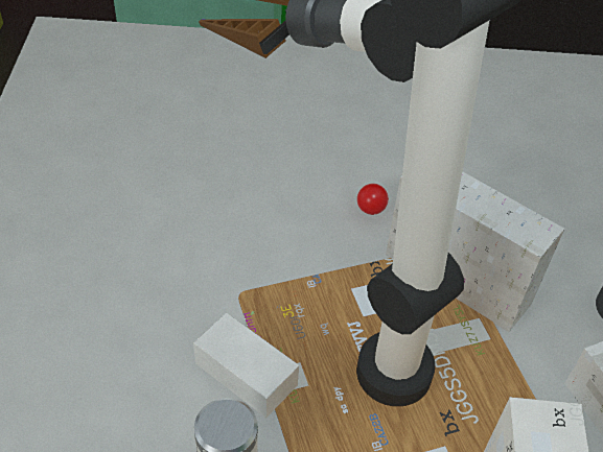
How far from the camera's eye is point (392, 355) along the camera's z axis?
95.8 centimetres

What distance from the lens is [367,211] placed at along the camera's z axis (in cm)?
119.5

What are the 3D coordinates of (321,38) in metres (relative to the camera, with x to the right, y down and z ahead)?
(0.019, -0.181, 0.804)

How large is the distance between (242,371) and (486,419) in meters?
0.301

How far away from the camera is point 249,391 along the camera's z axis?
0.974 metres

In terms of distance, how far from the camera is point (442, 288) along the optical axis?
0.873 meters

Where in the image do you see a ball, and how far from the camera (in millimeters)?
[372, 198], 1183 millimeters

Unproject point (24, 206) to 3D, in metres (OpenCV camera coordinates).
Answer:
(-0.402, -0.029, 1.199)

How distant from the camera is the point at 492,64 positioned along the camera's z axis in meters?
1.464

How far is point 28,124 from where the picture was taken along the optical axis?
131.2cm

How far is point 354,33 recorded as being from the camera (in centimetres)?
75.7

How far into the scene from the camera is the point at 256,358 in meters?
0.986

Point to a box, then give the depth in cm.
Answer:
[246,364], 98.0 cm

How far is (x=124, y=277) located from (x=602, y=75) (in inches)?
35.28

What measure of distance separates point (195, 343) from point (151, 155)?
1.291 ft

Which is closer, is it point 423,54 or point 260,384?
point 423,54

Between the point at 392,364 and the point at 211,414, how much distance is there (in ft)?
0.767
